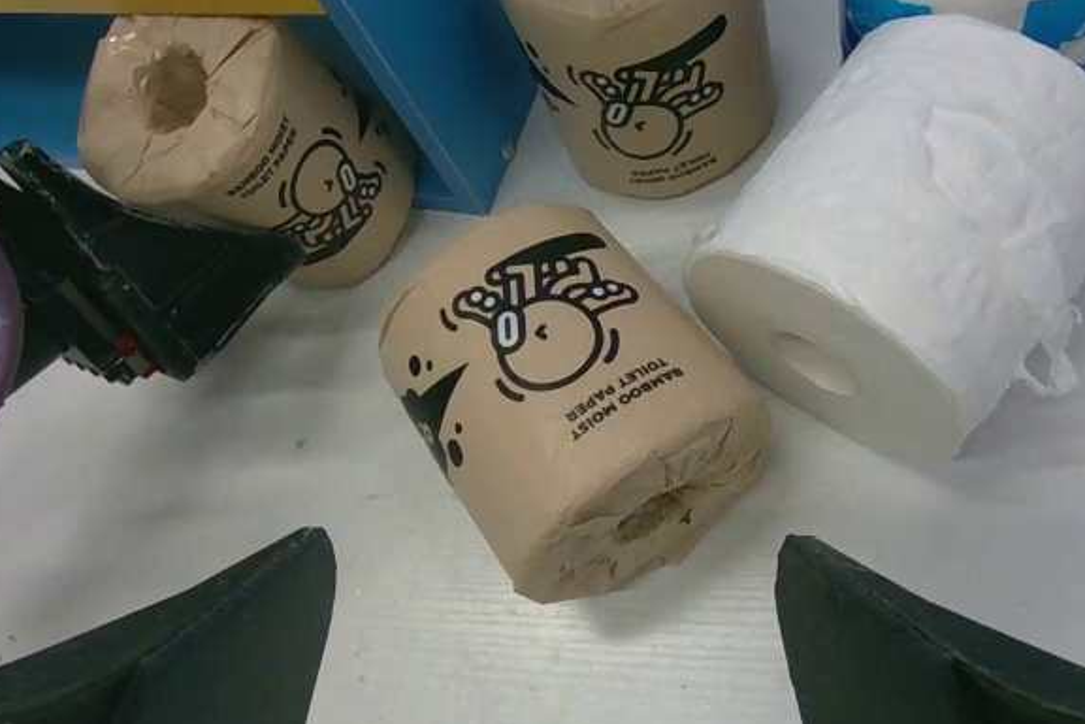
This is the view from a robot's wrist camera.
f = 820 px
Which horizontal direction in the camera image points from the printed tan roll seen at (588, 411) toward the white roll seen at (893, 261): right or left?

Right.

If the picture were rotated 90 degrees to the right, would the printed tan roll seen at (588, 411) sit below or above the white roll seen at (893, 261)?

Above.

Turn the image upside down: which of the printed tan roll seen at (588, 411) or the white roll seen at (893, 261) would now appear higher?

The printed tan roll.

